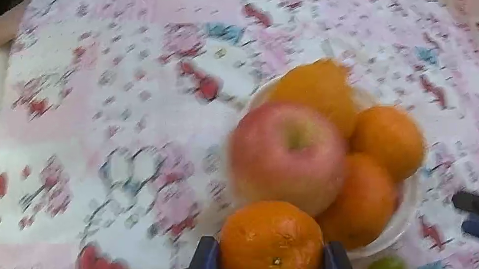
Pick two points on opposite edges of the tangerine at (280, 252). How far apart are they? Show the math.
Real size ~ 4.0 cm
Endpoints: (219, 252), (322, 252)
Size in the image = 322 - 219 = 103 px
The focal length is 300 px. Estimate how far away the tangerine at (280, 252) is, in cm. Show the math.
Distance = focal length * real size / size in the image = 300 * 4.0 / 103 = 11.7 cm
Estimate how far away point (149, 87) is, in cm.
27.4
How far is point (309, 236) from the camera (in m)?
0.12
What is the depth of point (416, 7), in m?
0.51
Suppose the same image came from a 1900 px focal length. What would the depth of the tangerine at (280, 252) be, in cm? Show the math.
Distance = focal length * real size / size in the image = 1900 * 4.0 / 103 = 73.8 cm
